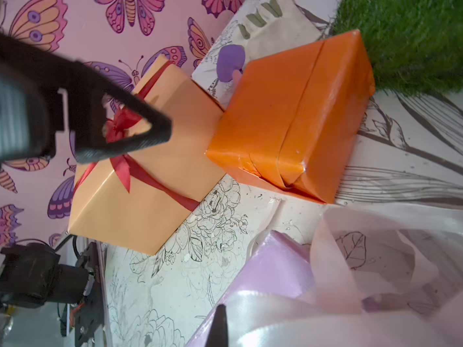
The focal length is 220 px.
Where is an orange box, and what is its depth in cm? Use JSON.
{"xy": [288, 127], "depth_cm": 19.7}
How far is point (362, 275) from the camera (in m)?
0.186
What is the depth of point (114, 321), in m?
0.364
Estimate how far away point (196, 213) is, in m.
0.348
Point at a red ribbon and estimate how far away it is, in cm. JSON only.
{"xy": [127, 167], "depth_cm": 25.9}
